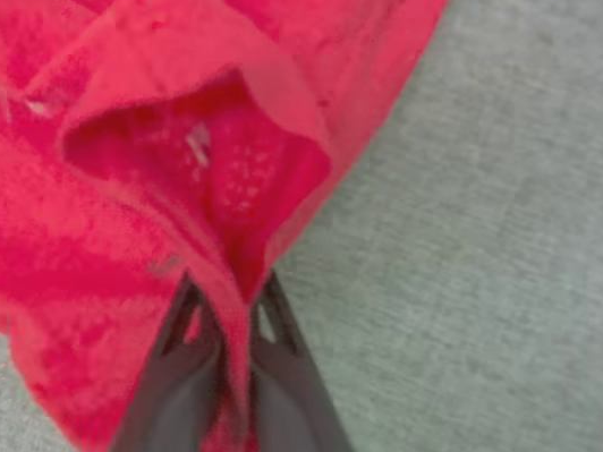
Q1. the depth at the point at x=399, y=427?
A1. 12.6 cm

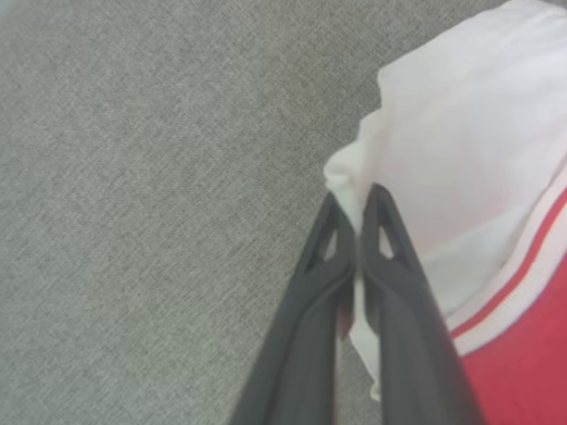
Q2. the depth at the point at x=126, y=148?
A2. 19.9 cm

